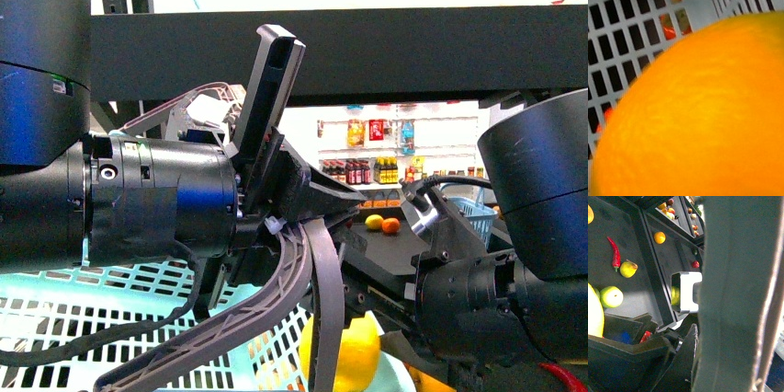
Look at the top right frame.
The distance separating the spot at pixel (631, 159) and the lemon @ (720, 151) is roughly 0.8 inches.
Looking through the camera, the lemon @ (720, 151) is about 3.0 inches away.
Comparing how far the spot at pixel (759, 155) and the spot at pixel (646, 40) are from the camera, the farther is the spot at pixel (646, 40).
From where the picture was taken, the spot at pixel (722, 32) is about 3.6 inches away.
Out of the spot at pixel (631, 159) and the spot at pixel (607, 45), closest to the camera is the spot at pixel (631, 159).
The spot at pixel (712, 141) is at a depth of 3.0 inches.
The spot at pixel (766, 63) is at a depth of 3.2 inches.
